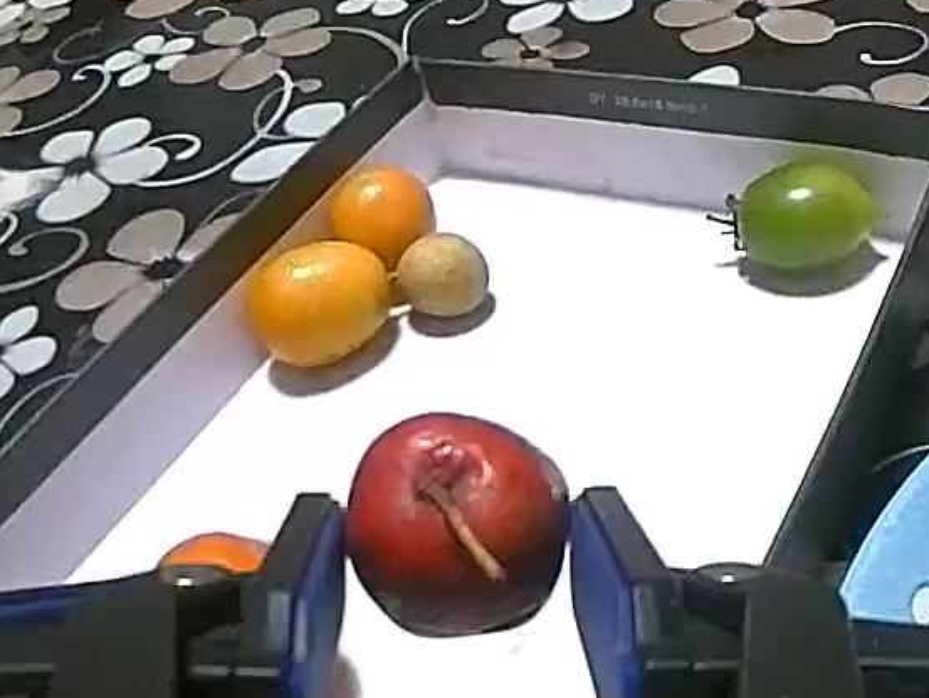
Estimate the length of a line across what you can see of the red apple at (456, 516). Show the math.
True size ≈ 2.5 cm
Endpoints: (456, 416), (456, 634)
Size in pixels = 634 − 416 = 218 px
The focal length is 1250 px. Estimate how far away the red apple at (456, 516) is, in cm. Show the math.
Distance from the camera = focal length × true size ÷ size in pixels = 1250 × 2.5 ÷ 218 = 14.3 cm
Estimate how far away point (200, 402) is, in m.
0.332
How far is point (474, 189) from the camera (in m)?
0.401
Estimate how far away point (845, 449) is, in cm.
23.7
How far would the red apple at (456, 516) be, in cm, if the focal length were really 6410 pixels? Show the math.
Distance from the camera = focal length × true size ÷ size in pixels = 6410 × 2.5 ÷ 218 = 73.5 cm
